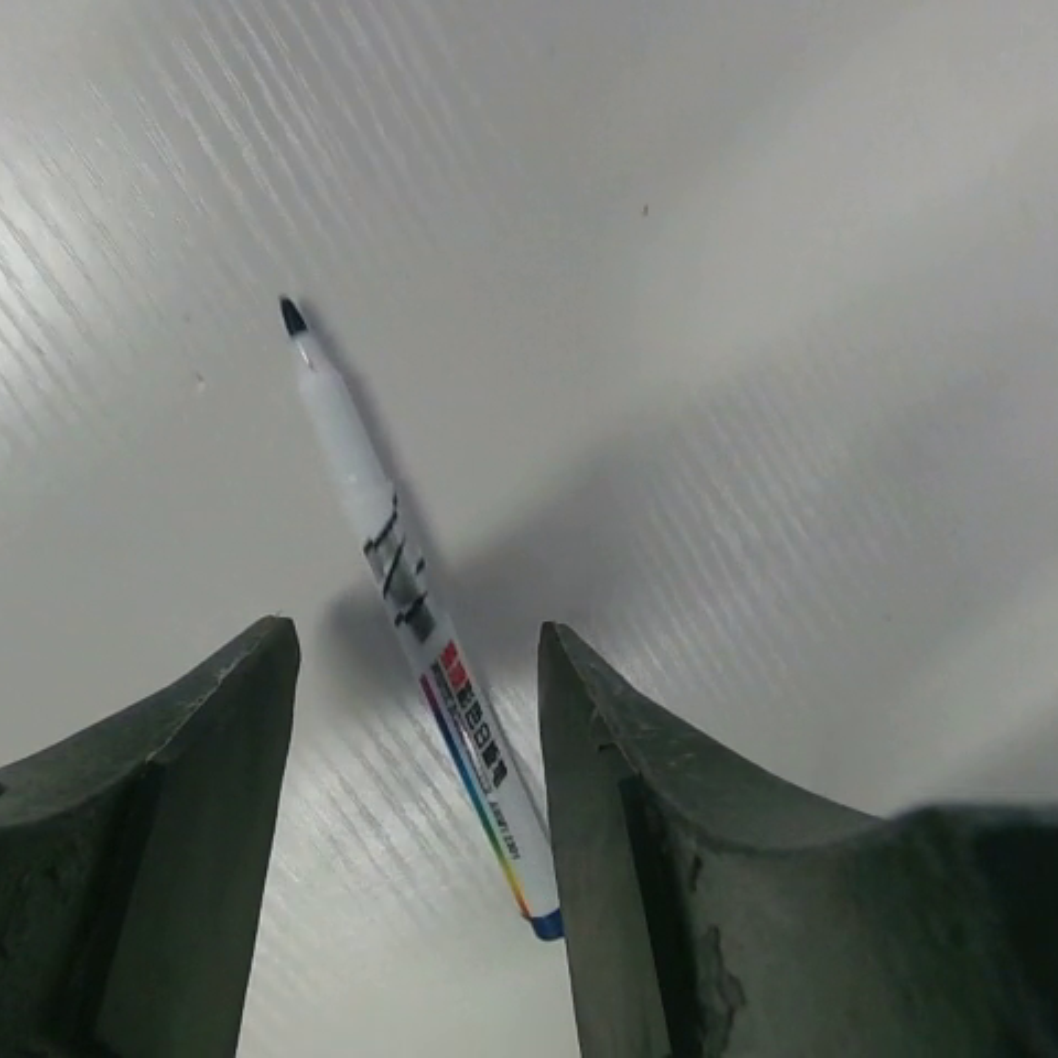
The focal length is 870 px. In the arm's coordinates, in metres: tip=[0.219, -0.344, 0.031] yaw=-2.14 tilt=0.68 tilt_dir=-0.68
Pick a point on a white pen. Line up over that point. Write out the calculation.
White pen: at (461, 706)
Where the gripper would land: (454, 626)
Offset right in the image ~ 0.000 m
Offset up in the image ~ -0.015 m
Image right, in the arm's axes = (cos(yaw), sin(yaw)) = (cos(-2.14), sin(-2.14)) = (-0.539, -0.842)
Image up, in the arm's axes = (-sin(yaw), cos(yaw)) = (0.842, -0.539)
Move = offset right * image right + offset up * image up = 0.000 * (-0.539, -0.842) + (-0.015) * (0.842, -0.539) = (-0.013, 0.008) m
New position = tip + move = (0.219, -0.344) + (-0.013, 0.008) = (0.206, -0.336) m
Distance to move = sqrt((-0.013)**2 + 0.008**2) = 0.015 m
Lined up before moving (within 0.02 m)? 0.015 < 0.02, so yes
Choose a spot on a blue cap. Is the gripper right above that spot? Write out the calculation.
Blue cap: at (545, 924)
Where the gripper would land: (454, 626)
Offset right in the image ~ 0.018 m
Offset up in the image ~ -0.065 m
Image right, in the arm's axes = (cos(yaw), sin(yaw)) = (cos(-2.14), sin(-2.14)) = (-0.539, -0.842)
Image up, in the arm's axes = (-sin(yaw), cos(yaw)) = (0.842, -0.539)
Move = offset right * image right + offset up * image up = 0.018 * (-0.539, -0.842) + (-0.065) * (0.842, -0.539) = (-0.064, 0.020) m
New position = tip + move = (0.219, -0.344) + (-0.064, 0.020) = (0.155, -0.324) m
Distance to move = sqrt((-0.064)**2 + 0.020**2) = 0.067 m
Lined up (within 0.02 m)? 0.067 >= 0.02, so no
